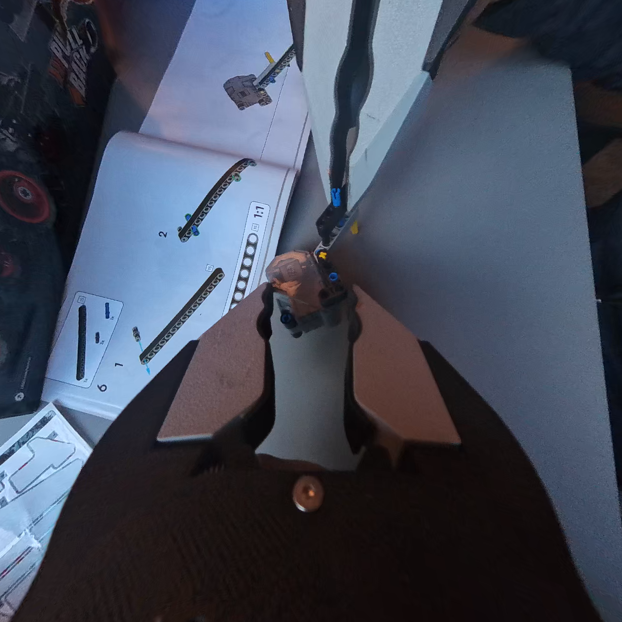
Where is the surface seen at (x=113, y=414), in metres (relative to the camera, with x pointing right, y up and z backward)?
(-0.121, -0.063, -0.159)

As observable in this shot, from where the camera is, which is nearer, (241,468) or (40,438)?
(241,468)

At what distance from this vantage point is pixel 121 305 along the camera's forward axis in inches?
6.79

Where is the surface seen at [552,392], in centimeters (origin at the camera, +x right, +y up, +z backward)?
(16.0, -5.4, -17.2)

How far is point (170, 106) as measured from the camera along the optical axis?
0.676 ft

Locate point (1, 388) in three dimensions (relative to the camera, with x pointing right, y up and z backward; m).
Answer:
(-0.164, -0.041, -0.138)

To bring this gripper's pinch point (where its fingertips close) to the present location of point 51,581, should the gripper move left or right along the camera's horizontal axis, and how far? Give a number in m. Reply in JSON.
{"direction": "left", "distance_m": 0.042}

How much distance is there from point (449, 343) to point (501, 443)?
0.410ft

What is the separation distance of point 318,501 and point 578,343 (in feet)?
0.74

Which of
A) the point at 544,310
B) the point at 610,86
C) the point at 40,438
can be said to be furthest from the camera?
the point at 610,86

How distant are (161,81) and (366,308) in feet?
0.84

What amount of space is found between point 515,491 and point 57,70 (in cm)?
29.6

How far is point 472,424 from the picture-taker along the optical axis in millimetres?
66

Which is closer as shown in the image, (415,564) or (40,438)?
(415,564)

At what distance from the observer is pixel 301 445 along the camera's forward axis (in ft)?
0.52

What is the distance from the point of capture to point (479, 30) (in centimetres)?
23.8

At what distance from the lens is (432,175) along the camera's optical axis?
0.20m

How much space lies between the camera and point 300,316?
5.55 inches

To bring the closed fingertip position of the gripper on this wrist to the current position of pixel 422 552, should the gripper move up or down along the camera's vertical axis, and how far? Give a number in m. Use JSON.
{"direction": "down", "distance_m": 0.055}

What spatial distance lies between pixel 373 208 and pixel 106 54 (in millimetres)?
232

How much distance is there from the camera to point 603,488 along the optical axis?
0.16 metres

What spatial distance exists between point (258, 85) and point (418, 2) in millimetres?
160

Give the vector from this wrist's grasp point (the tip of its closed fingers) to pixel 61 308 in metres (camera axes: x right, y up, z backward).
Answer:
(-0.163, -0.013, -0.018)

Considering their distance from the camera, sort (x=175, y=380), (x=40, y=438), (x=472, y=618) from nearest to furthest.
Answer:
(x=472, y=618), (x=175, y=380), (x=40, y=438)

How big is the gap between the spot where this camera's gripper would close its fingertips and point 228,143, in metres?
0.14

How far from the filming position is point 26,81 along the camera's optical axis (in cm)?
14.6

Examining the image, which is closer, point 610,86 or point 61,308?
point 61,308
